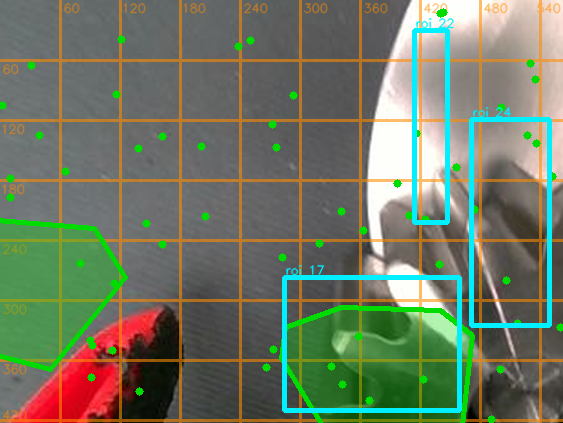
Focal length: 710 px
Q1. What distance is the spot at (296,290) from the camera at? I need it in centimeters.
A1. 11.9 cm

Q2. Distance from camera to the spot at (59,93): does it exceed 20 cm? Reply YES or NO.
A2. NO

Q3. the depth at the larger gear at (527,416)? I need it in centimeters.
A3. 8.6 cm

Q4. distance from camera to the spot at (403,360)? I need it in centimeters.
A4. 8.1 cm

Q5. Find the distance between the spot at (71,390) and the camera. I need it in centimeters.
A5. 8.3 cm

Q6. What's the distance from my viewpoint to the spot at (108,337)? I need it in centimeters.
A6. 9.3 cm

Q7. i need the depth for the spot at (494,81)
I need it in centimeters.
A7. 10.3 cm

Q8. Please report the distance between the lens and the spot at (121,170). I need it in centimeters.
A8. 11.7 cm

